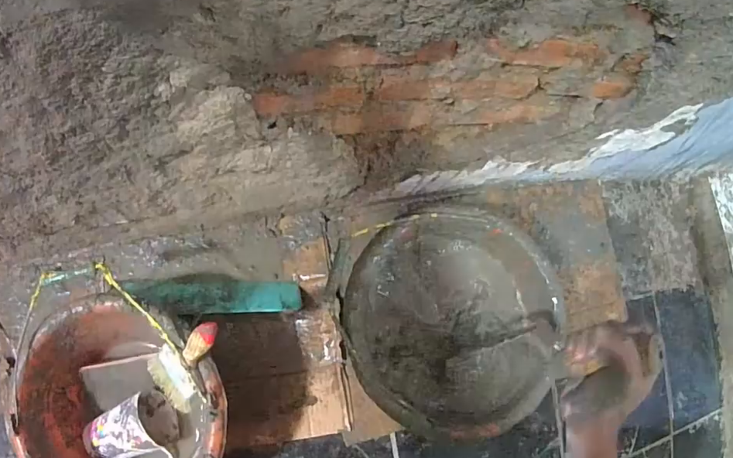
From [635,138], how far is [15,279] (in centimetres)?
106.5

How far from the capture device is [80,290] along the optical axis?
0.672 metres

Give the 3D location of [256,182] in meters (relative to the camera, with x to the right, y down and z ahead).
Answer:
(-0.143, -0.063, 0.615)

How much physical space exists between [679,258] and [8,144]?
3.880 ft

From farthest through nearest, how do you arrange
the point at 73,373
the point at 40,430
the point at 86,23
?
1. the point at 73,373
2. the point at 40,430
3. the point at 86,23

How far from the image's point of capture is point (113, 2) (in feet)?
0.863

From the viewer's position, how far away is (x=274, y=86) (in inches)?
17.60

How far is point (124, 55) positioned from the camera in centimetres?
32.3

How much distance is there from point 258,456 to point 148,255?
1.189 ft

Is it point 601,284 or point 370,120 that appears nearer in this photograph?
point 370,120

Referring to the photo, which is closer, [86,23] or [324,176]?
[86,23]

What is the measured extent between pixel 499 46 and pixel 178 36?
30.8cm

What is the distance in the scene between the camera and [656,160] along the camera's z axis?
82.9 centimetres

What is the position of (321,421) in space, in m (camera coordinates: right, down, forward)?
(-0.064, 0.289, 0.678)

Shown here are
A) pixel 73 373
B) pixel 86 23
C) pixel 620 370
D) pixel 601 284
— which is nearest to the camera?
pixel 86 23

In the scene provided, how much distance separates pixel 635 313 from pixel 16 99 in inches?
40.56

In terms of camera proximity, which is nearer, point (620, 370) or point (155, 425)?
point (620, 370)

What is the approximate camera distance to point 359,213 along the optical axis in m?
0.789

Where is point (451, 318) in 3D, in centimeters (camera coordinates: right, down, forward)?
(11.7, 11.9, 63.5)

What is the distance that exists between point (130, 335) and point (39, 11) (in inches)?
18.91

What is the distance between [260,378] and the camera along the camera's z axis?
680 millimetres

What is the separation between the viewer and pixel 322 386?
69.2 centimetres

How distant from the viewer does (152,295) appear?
65.6 cm
